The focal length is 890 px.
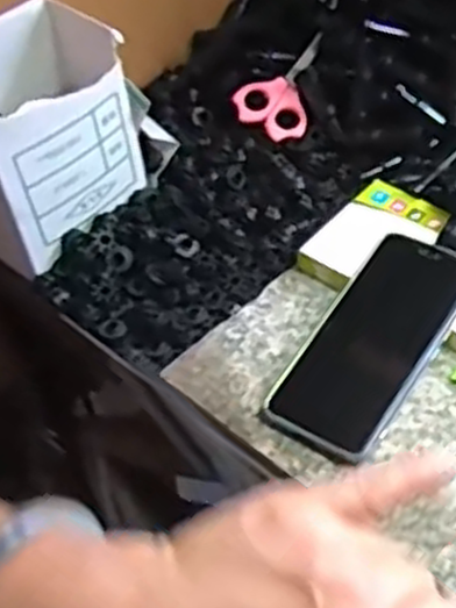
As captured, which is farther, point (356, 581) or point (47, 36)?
point (47, 36)

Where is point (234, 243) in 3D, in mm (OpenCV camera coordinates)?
(5, -45, 681)

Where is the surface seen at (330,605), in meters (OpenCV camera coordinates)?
(0.031, 0.091, 0.264)

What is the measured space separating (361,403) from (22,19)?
14.19 inches

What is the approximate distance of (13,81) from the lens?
0.674m

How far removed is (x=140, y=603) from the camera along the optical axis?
272mm

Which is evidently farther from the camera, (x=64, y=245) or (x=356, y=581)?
(x=64, y=245)

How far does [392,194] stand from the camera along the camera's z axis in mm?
660

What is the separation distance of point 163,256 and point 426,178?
201mm

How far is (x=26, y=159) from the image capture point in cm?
61.4

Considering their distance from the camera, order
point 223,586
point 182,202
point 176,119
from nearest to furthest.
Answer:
point 223,586
point 182,202
point 176,119

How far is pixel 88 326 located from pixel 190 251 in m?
0.093

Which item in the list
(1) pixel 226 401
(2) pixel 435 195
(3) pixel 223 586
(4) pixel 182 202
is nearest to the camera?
(3) pixel 223 586

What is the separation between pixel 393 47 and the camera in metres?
0.727

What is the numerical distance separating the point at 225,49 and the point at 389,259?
26.5cm

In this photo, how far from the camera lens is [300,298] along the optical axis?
62.5 centimetres

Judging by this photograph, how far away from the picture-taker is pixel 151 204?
69.7 centimetres

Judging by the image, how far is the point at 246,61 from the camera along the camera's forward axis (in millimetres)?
746

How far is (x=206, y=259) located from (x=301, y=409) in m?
0.169

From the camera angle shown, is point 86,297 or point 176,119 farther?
point 176,119

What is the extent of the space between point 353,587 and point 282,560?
24 mm

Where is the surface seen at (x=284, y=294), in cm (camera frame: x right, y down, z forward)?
(4.0, -0.6, 62.9)

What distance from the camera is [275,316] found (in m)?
0.615
